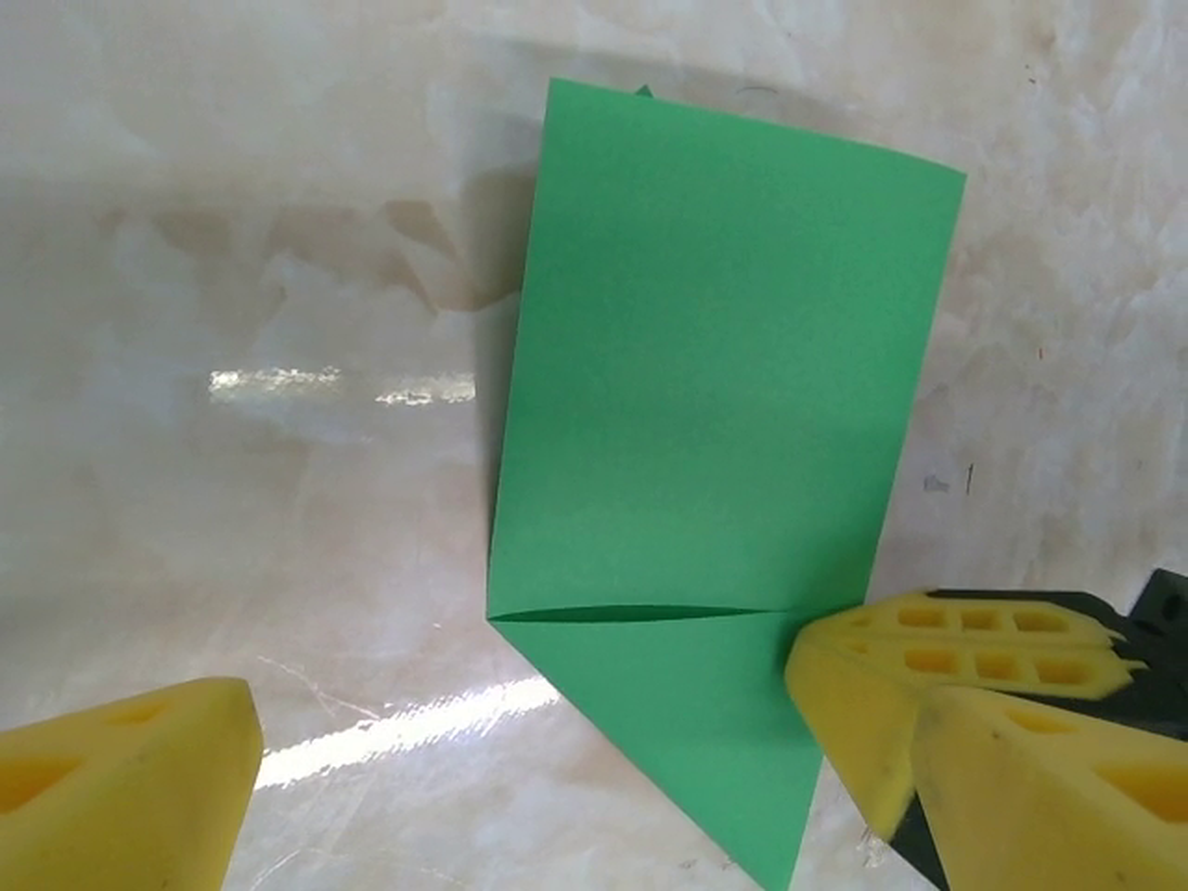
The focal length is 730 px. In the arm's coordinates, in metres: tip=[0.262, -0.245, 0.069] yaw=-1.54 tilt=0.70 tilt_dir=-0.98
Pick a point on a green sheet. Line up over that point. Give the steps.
Green sheet: at (732, 283)
Going straight down, the gripper lands at: (417, 607)
Gap right in the image ~ 0.048 m
Gap up in the image ~ 0.061 m
Image right, in the arm's axes = (cos(yaw), sin(yaw)) = (cos(-1.54), sin(-1.54)) = (0.031, -1.000)
Image up, in the arm's axes = (-sin(yaw), cos(yaw)) = (1.000, 0.031)
Move = gap right * image right + gap up * image up = 0.048 * (0.031, -1.000) + 0.061 * (1.000, 0.031) = (0.062, -0.046) m
New position = tip + move = (0.262, -0.245) + (0.062, -0.046) = (0.324, -0.291) m
Distance to move = sqrt(0.062**2 + (-0.046)**2) = 0.077 m
Lined up before the move (within 0.02 m)? 0.077 >= 0.02, so no
